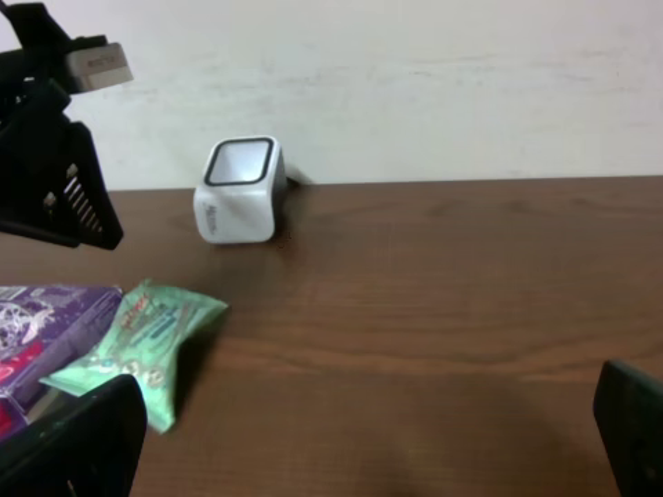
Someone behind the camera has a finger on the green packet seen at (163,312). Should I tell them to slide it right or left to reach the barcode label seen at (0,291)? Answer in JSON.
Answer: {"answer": "left"}
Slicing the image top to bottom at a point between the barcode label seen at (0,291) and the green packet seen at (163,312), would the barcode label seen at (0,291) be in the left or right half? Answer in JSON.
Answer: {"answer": "left"}
